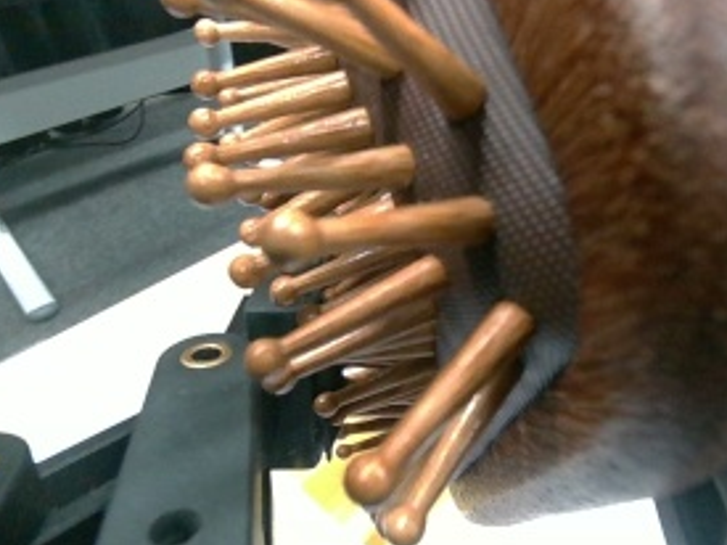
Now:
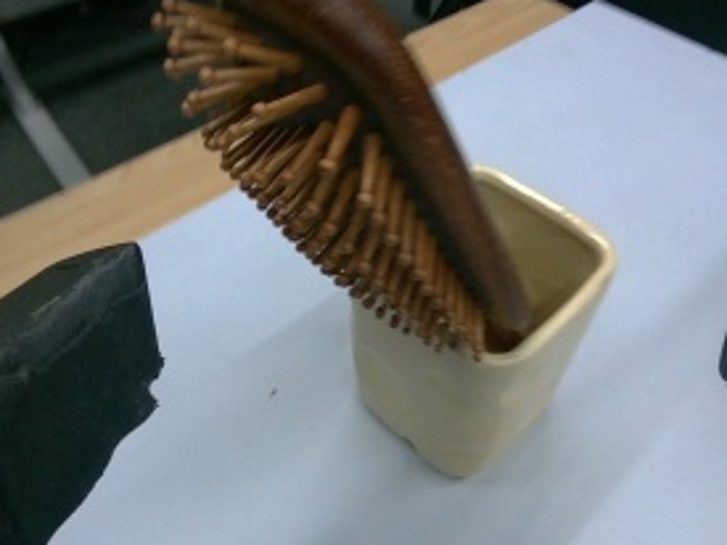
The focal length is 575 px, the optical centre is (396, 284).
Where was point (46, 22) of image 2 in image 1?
[15, 148]
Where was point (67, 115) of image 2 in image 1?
[31, 236]
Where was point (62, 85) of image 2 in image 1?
[27, 208]
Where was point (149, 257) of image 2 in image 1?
[88, 431]
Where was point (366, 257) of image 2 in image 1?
moved
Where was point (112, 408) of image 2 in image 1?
on the gripper
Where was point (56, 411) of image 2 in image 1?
on the gripper
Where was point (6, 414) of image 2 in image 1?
on the gripper
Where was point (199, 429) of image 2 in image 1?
out of view
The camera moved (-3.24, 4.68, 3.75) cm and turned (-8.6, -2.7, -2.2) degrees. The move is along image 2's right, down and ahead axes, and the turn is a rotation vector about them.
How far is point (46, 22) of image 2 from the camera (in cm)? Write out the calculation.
Match in image 1: (15, 148)
Lens distortion: small
Corrected for the turn = (15, 148) rotated by (8.6, 2.7, 2.2) degrees = (42, 44)
Parallax in y = 44 − 22 = 22 px
Pixels from centre = 44 − 284 = -240 px
Depth = (focal length × move down − pixels from centre × move ahead) / parallax = (575 × 4.68 − (-240) × 3.75) / 22 = (2691 − (-900)) / 22 = 3591 / 22 = 163.2 cm
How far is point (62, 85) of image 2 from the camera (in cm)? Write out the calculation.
Match in image 1: (27, 208)
Lens distortion: small
Corrected for the turn = (27, 208) rotated by (8.6, 2.7, 2.2) degrees = (58, 107)
Parallax in y = 107 − 85 = 22 px
Pixels from centre = 107 − 284 = -177 px
Depth = (focal length × move down − pixels from centre × move ahead) / parallax = (575 × 4.68 − (-177) × 3.75) / 22 = (2691 − (-663.75)) / 22 = 3354.75 / 22 = 152.5 cm
